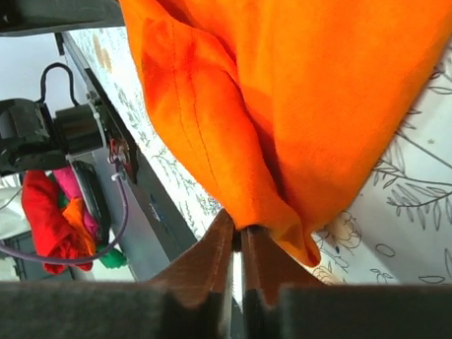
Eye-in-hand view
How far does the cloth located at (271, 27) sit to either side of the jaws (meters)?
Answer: right 0.011 meters
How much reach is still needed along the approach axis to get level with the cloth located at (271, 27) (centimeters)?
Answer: 3.9 centimeters
